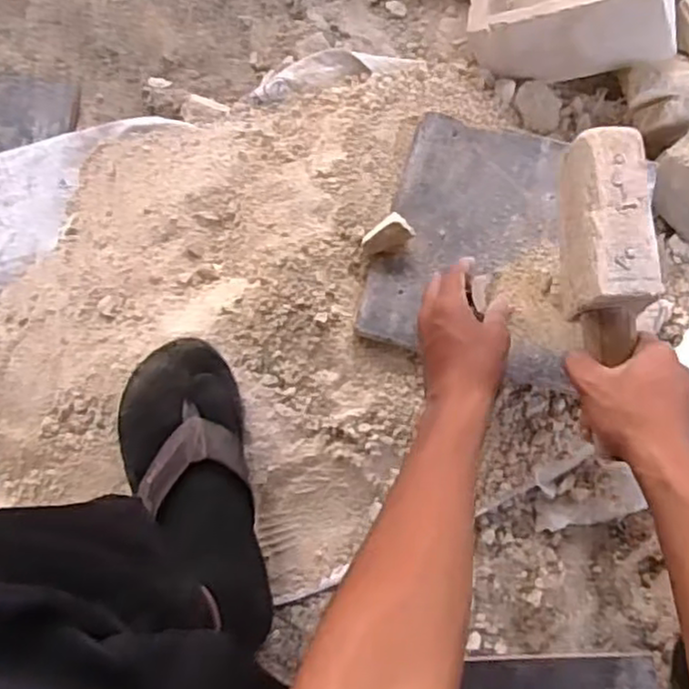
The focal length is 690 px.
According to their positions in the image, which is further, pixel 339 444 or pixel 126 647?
pixel 339 444

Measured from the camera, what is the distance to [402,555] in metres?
0.388

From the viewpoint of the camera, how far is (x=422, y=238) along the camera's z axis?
658 mm

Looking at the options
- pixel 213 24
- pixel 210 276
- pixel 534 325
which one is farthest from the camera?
pixel 213 24

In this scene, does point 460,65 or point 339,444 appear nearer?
point 339,444

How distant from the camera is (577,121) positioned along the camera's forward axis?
0.724 meters

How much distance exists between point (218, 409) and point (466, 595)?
0.295 m

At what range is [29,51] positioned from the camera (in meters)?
0.833

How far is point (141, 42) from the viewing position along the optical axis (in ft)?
2.687

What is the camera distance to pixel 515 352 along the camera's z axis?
24.78 inches

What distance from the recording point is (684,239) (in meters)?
0.689

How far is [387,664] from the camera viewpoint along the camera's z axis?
341mm

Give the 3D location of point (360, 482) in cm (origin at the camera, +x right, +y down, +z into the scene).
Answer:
(1.9, 12.4, 66.3)

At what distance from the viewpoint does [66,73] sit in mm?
816

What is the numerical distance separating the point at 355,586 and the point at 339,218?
1.278ft

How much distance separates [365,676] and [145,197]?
1.794ft

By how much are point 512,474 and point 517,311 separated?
0.152 m

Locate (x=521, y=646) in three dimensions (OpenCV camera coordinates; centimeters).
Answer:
(16.5, 27.0, 65.3)

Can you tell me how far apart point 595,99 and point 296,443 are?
49.5cm

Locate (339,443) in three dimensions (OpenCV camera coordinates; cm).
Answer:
(-0.1, 8.8, 65.9)

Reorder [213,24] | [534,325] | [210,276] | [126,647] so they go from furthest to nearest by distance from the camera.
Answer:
[213,24]
[210,276]
[534,325]
[126,647]

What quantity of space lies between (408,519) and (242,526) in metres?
0.232

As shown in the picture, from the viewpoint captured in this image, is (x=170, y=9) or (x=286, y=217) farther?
(x=170, y=9)
